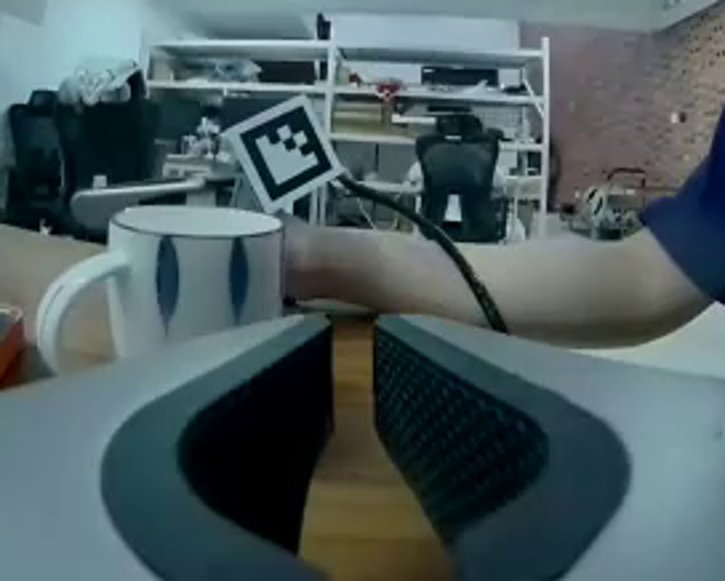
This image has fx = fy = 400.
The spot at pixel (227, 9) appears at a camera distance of 11 feet.
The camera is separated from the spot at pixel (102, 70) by 5 feet.
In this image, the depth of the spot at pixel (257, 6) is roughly 11 feet.
